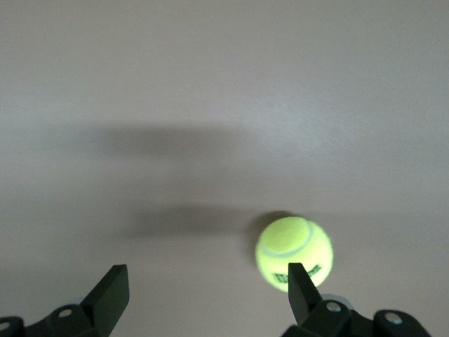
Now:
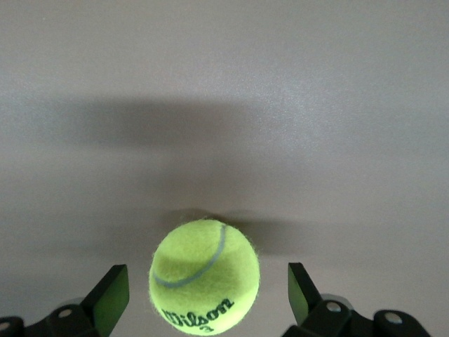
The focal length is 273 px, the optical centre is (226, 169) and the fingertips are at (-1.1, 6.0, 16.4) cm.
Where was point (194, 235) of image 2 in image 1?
[291, 225]
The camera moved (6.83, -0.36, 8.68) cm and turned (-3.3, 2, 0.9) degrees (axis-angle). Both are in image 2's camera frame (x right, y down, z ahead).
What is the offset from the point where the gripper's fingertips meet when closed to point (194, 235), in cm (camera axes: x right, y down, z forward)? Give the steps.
Match in image 1: (291, 225)
Lens distortion: small
Corrected for the turn = (291, 225) rotated by (3.3, -2, -0.9) degrees = (281, 207)
Parallax in x = 281 - 194 = 87 px
Pixels from centre = 281 - 226 = 55 px
Depth = (focal length × move right - pixels from centre × move ahead) / parallax = (273 × 6.83 - 55 × 8.68) / 87 = (1864.59 - 477.4) / 87 = 1387.19 / 87 = 15.9 cm
Right of the camera = (x - centre x) × depth / focal length = (194 - 226) × 15.9 / 273 = -1.9 cm
Down from the camera = (y - centre y) × depth / focal length = (235 - 169) × 15.9 / 273 = 3.8 cm
Offset = (right, down, depth) - fingertips = (-1.9, 3.8, 15.9) - (-1.1, 6.0, 16.4) = (-0.8, -2.2, -0.5) cm
Would the fingertips close on that exact spot? no
